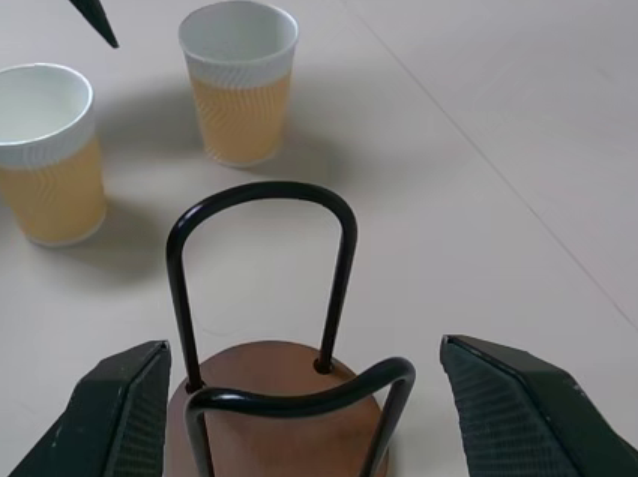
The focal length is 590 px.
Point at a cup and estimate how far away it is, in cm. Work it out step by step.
Pixel: (21, 117)
Edge pixels: (0, 72), (100, 224)
Span in pixels = sqrt((100 - 0)^2 + (224 - 72)^2) = 182 px
Real span: about 10.2 cm
Distance from the camera = focal length * real span / span in pixels = 590 * 10.2 / 182 = 33.1 cm
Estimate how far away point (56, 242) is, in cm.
35.7
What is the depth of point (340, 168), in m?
0.401
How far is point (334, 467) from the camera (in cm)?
25.9
